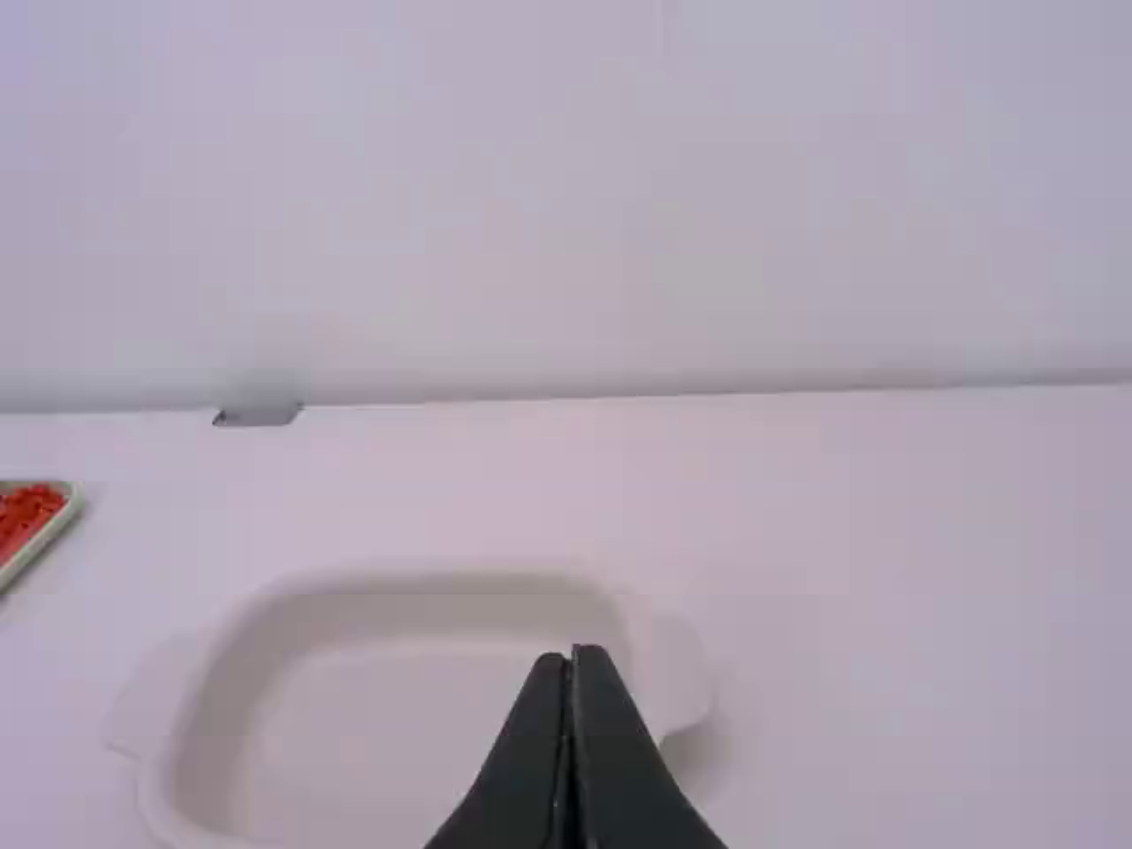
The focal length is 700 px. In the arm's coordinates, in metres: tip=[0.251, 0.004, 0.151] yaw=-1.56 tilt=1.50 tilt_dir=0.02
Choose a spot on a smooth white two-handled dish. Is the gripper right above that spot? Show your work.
Smooth white two-handled dish: pixel (175, 708)
Where the gripper would land: below the image
Error right in the image ≈ -0.159 m
Error up in the image ≈ 0.114 m
Image right, in the arm's axes = (cos(yaw), sin(yaw)) = (cos(-1.56), sin(-1.56)) = (0.011, -1.000)
Image up, in the arm's axes = (-sin(yaw), cos(yaw)) = (1.000, 0.011)
Move = error right * image right + error up * image up = -0.159 * (0.011, -1.000) + 0.114 * (1.000, 0.011) = (0.112, 0.160) m
Target = tip + move = (0.251, 0.004) + (0.112, 0.160) = (0.363, 0.164) m
Distance to move = sqrt(0.112^2 + 0.160^2) = 0.195 m
Lined up (within 0.02 m)? 0.195 >= 0.02, so no
